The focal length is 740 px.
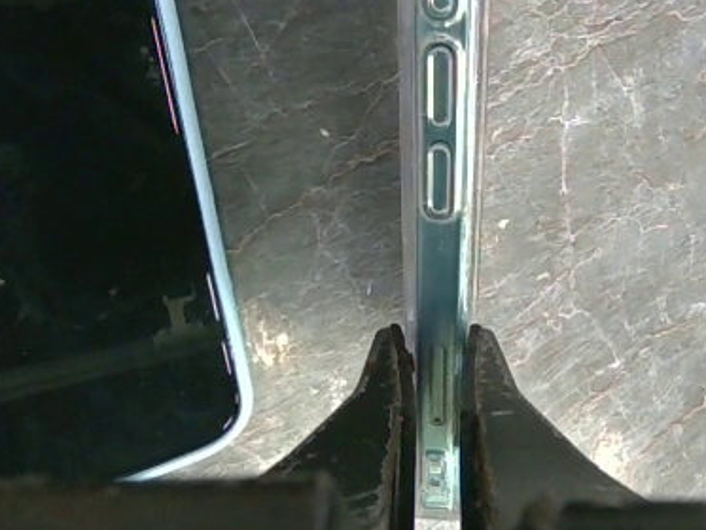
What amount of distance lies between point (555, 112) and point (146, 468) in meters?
0.140

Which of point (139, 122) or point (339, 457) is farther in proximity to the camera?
point (139, 122)

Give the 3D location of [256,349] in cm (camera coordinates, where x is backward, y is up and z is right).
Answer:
(-19.3, -2.1, -2.4)

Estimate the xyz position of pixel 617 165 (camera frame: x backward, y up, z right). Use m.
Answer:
(-0.222, 0.031, 0.082)

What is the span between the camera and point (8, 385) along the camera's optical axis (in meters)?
0.159

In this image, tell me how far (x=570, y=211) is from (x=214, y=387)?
0.116m

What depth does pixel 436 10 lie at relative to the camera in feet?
0.302

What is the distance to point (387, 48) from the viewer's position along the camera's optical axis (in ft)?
0.580

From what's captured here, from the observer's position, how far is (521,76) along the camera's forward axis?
19.6cm

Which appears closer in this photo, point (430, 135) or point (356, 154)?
point (430, 135)

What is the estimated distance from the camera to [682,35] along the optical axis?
0.703ft

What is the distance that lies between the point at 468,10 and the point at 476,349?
0.058m

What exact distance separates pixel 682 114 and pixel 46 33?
182mm

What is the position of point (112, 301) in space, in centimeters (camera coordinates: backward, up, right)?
(-16.1, -0.8, -4.9)

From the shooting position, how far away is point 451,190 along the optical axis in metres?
0.106

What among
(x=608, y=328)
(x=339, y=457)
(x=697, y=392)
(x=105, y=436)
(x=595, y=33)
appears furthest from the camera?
(x=697, y=392)

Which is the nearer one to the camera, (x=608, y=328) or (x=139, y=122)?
(x=139, y=122)

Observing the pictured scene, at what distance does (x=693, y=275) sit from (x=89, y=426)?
204 mm

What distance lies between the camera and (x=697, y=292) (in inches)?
10.33

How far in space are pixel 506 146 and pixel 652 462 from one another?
0.164 meters

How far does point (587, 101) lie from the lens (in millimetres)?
208

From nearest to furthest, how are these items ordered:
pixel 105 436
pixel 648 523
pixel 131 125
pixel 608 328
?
1. pixel 648 523
2. pixel 131 125
3. pixel 105 436
4. pixel 608 328

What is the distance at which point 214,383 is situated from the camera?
177 mm
